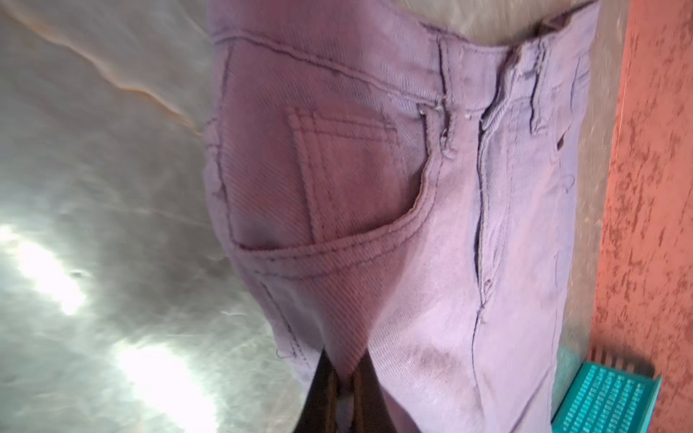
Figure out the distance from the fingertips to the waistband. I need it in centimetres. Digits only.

12.8

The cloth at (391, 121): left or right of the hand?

right

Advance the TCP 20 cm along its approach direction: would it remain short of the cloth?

no

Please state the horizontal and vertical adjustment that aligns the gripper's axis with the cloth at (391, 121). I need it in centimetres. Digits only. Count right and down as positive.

[2.4, -7.2]

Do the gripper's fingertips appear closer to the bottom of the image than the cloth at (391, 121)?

yes

